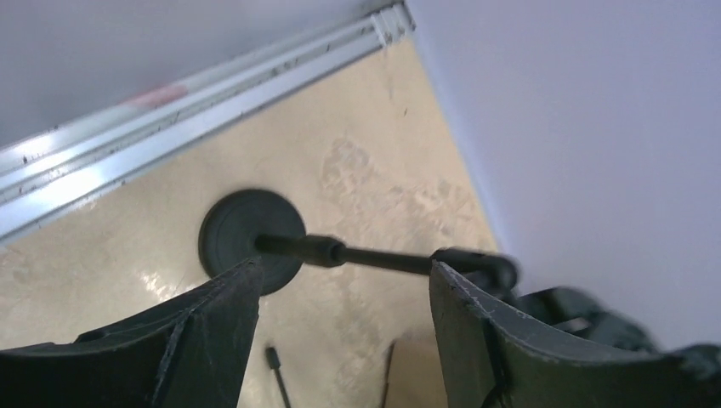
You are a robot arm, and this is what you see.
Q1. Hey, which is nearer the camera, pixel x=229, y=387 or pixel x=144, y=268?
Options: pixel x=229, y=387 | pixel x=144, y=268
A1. pixel x=229, y=387

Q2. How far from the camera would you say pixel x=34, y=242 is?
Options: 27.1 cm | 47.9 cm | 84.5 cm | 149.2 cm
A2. 27.1 cm

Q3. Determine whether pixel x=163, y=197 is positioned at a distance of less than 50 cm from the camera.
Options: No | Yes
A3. Yes

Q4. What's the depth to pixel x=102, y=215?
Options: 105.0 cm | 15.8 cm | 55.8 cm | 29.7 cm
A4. 29.7 cm

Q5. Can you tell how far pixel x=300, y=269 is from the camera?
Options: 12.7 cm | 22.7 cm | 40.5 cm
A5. 40.5 cm

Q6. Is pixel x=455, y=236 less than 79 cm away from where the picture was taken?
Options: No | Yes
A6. Yes

